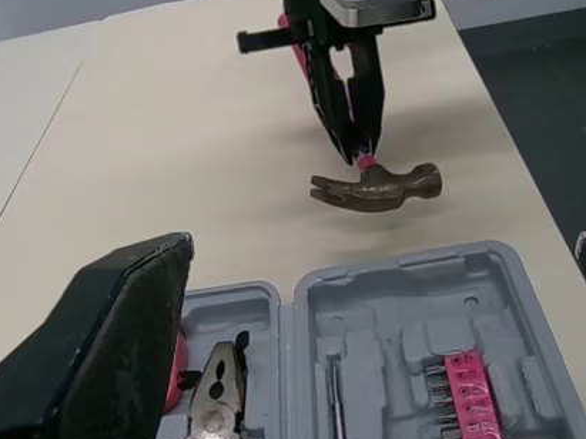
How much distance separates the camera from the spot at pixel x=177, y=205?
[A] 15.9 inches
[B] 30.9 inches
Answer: [A]
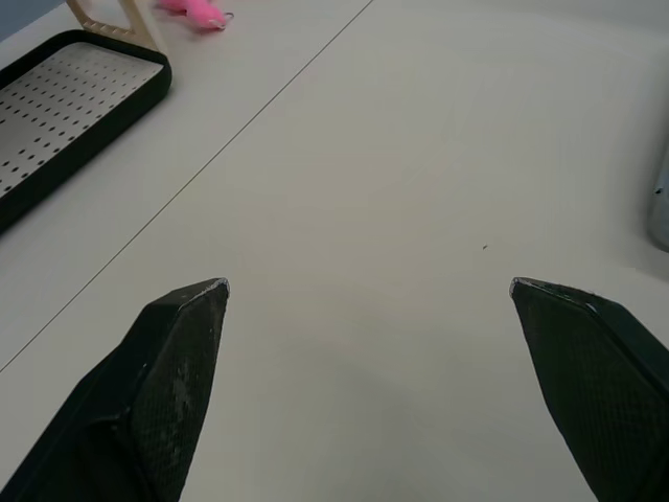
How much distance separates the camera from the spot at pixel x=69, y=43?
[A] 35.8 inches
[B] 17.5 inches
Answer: [B]
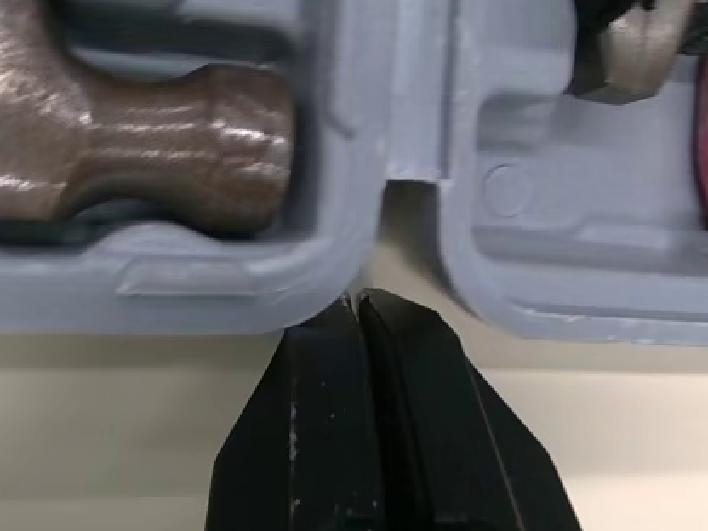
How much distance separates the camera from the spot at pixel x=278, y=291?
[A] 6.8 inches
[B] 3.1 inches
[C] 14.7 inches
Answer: [B]
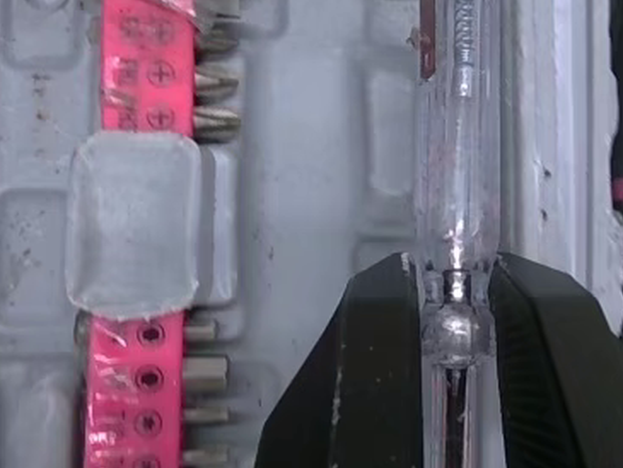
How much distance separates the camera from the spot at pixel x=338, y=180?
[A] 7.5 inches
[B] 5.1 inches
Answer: [B]
